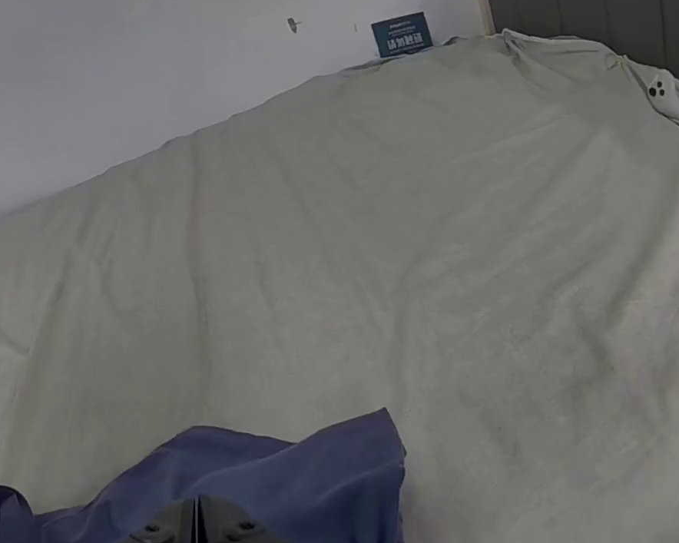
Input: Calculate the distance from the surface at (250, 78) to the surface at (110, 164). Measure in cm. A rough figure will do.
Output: 48 centimetres.
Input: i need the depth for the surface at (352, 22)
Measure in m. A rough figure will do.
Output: 1.15 metres.
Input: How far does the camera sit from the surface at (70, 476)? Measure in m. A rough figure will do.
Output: 0.28 metres.
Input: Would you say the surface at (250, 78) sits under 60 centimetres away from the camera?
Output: No.
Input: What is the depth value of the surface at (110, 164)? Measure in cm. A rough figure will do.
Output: 114 centimetres.
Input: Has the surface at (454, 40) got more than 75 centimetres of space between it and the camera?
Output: Yes.
